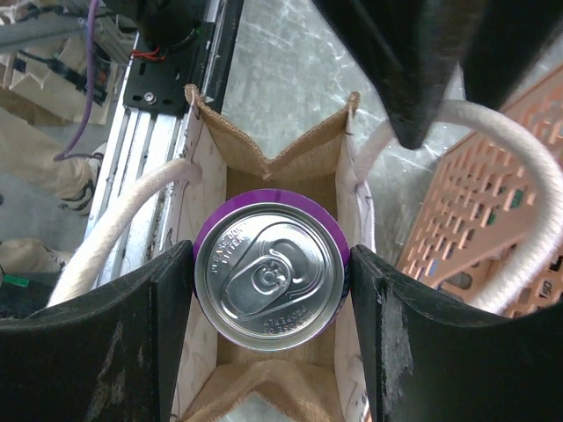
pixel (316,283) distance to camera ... 12.5 cm.
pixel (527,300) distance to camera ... 26.4 cm.
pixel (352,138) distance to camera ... 21.7 cm.
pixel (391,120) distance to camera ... 14.0 cm.
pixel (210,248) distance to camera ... 12.6 cm.
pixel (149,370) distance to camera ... 8.6 cm.
